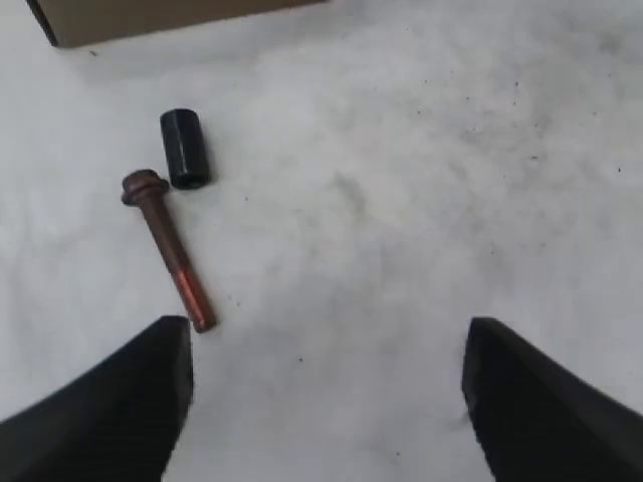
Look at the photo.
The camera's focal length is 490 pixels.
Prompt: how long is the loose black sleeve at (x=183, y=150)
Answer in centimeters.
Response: 3.6 centimeters

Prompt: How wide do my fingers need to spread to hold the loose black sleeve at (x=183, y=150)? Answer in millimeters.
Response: 17 millimeters

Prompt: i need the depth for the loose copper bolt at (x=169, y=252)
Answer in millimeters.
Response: 205 millimeters

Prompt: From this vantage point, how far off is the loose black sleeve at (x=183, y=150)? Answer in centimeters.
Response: 21.6 centimeters

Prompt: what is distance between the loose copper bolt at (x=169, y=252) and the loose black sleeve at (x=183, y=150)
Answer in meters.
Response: 0.045 meters

